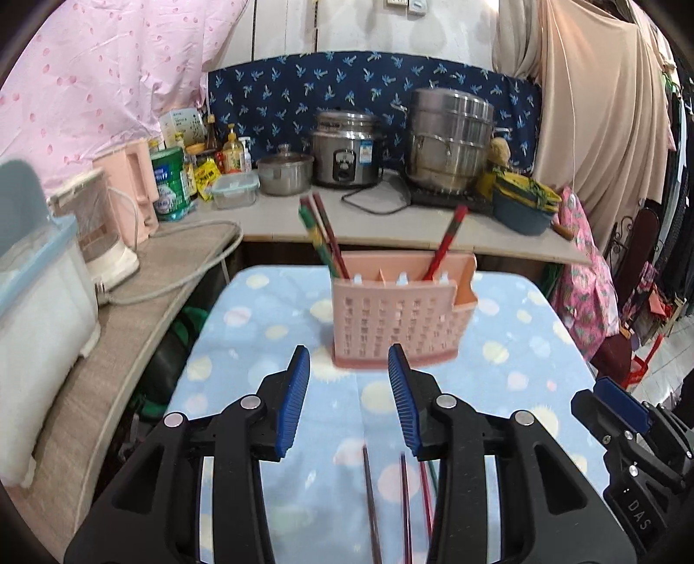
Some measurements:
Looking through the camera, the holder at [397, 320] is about 30.6 centimetres away.
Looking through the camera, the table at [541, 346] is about 37.1 centimetres away.
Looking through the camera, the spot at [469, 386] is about 32.5 centimetres away.
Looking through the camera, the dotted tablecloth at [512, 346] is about 37.7 centimetres away.
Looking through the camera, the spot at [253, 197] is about 72.9 centimetres away.
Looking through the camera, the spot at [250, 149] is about 104.8 centimetres away.
